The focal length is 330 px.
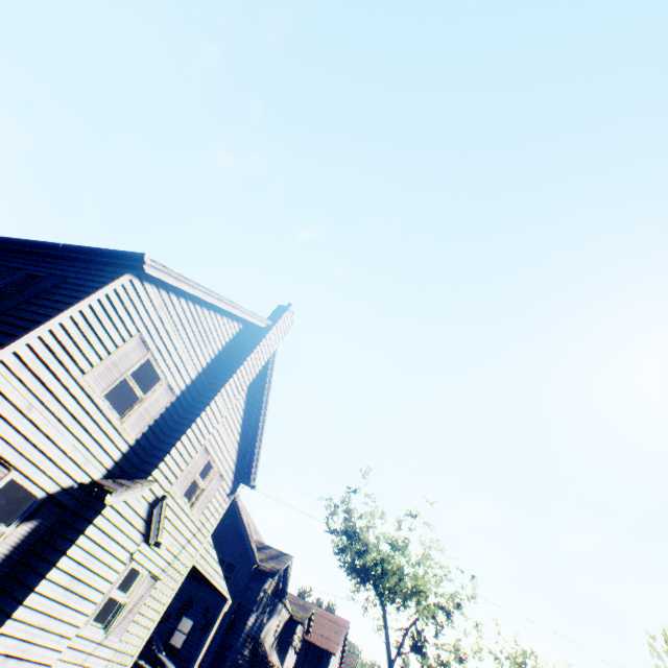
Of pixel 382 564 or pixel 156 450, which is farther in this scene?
pixel 382 564

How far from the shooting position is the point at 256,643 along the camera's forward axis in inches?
977

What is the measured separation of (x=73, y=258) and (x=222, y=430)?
286 inches

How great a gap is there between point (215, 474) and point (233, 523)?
1843cm

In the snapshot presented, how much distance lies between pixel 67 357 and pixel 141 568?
23.2ft

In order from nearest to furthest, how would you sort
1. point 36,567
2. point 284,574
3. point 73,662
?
point 36,567, point 73,662, point 284,574

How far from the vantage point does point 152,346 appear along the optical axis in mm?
8969

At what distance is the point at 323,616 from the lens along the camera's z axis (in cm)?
4756

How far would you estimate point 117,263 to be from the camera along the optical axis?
8.19 m

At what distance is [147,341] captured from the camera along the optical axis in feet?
28.9

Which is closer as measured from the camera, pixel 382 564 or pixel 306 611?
pixel 382 564

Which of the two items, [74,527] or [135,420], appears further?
[135,420]

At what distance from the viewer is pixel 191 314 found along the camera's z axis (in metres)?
10.1

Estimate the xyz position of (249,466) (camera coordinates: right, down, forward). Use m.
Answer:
(-3.68, 5.78, 14.62)

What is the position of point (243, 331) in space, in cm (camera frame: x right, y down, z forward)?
(-343, -10, 1270)

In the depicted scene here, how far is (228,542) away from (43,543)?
22.6 metres

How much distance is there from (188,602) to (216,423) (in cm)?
2114

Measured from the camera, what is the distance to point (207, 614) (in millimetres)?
22906

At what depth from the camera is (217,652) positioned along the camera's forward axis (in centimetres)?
2198

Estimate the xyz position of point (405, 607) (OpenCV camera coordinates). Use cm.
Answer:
(827, 3168, 3862)

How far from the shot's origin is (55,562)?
6992 mm

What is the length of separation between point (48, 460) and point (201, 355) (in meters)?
4.60

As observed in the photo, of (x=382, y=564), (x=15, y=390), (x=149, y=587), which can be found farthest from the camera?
(x=382, y=564)
